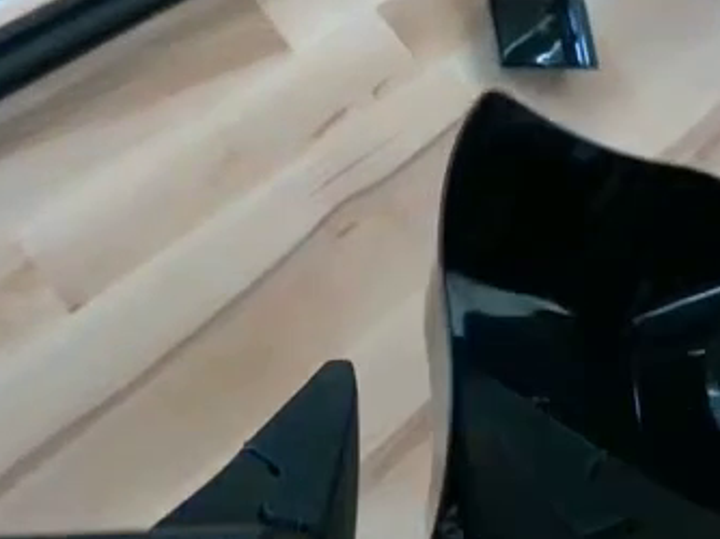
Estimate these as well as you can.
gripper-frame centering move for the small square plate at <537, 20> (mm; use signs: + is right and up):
[95, 56]
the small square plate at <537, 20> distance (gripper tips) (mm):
340
